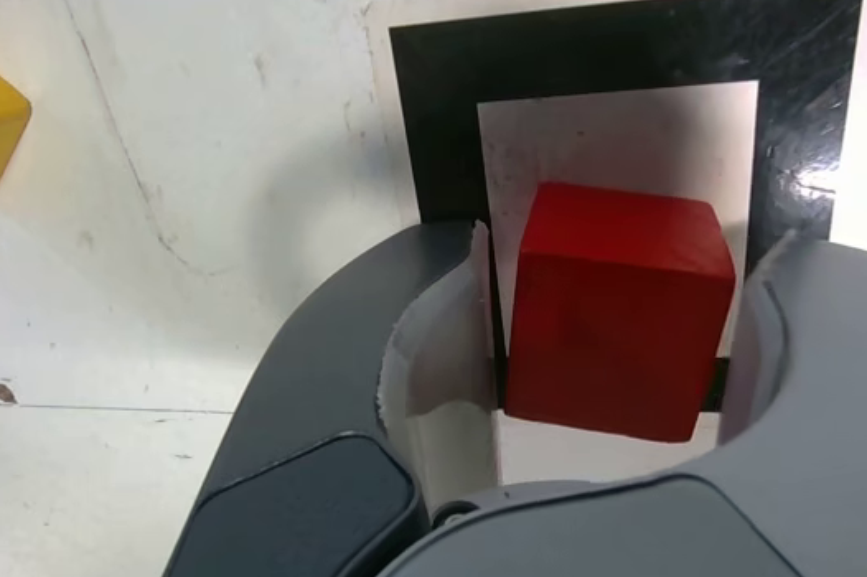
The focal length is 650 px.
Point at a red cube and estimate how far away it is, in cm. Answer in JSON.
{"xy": [625, 272], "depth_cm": 11.9}
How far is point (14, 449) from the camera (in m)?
0.240
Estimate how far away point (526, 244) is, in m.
0.123
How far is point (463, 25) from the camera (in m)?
0.141
